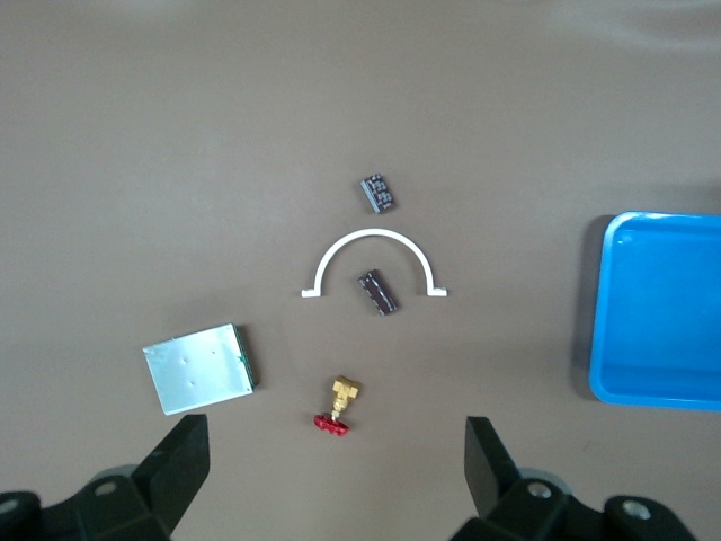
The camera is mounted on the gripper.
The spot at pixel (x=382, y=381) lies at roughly 63 centimeters from the camera.
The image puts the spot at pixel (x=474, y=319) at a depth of 62 centimeters.
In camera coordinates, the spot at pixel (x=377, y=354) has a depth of 63 centimeters.
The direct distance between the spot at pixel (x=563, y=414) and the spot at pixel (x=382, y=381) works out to 27 centimeters.
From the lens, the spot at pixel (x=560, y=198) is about 61 centimeters away.
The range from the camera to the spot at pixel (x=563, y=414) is 63 centimeters.
